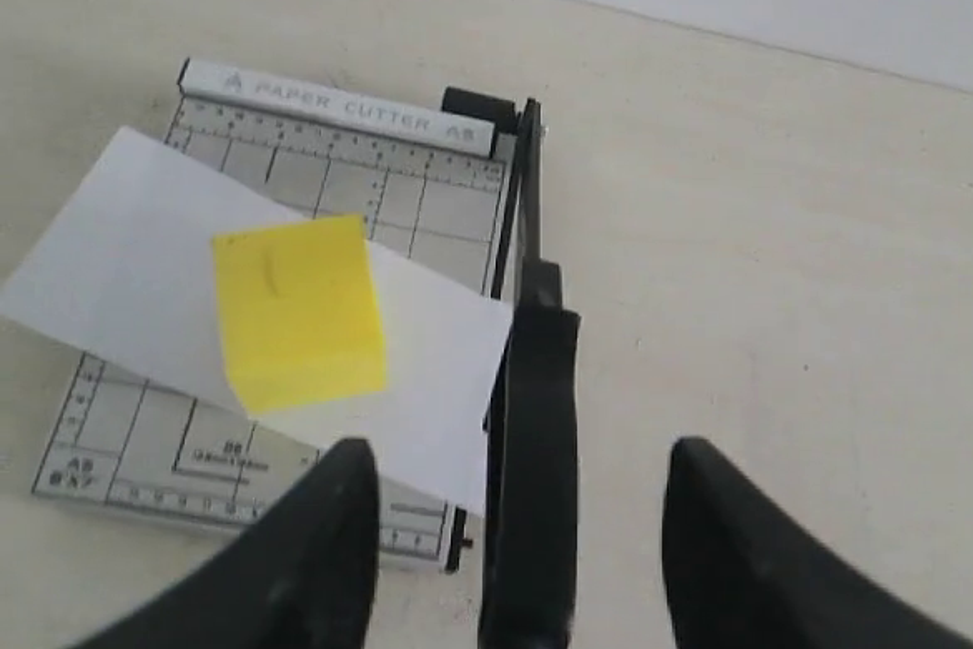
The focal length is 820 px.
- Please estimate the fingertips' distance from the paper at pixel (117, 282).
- 32.4 cm
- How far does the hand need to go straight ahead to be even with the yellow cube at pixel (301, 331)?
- 19.4 cm
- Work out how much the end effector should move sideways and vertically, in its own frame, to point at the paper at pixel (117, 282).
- 18.7 cm to the left, then 6.4 cm down
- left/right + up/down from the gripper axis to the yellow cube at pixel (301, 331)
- 8.7 cm to the left, then 6.1 cm down
